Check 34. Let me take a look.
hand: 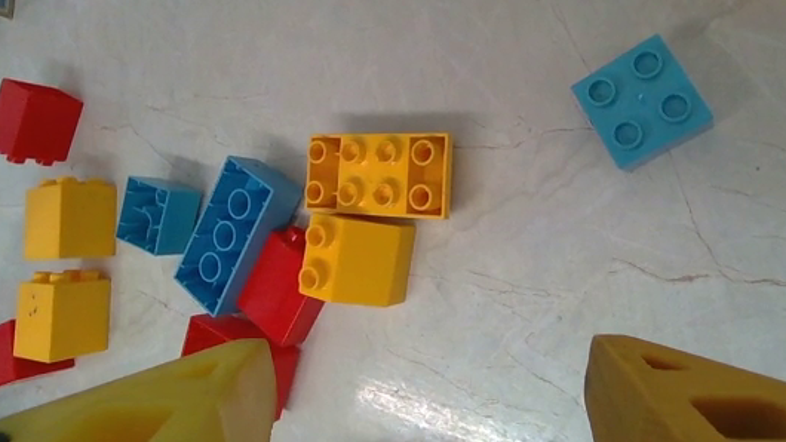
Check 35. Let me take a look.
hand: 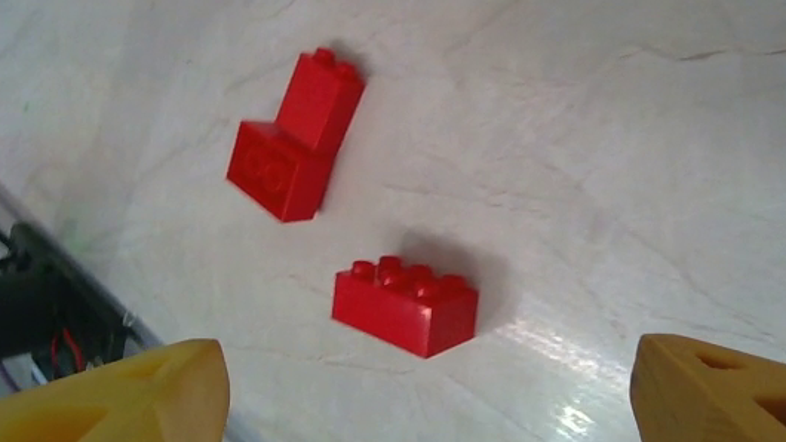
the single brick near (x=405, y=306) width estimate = 33 mm
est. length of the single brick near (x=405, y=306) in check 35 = 57 mm
